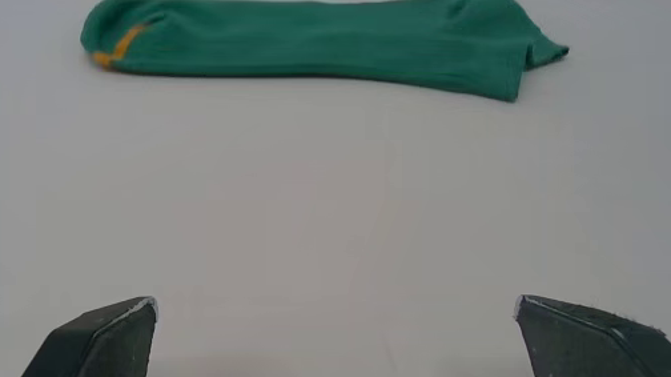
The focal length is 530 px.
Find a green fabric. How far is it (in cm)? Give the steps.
Pixel: (467, 40)
Edges: (91, 13), (566, 48)
Span in pixels = sqrt((566 - 91)^2 + (48 - 13)^2) = 476 px
Physical span: about 22.6 cm
Distance = focal length * physical span / span in pixels = 530 * 22.6 / 476 = 25.2 cm
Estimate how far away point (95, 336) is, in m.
0.074
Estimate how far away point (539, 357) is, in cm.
9.2
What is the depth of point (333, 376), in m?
0.126
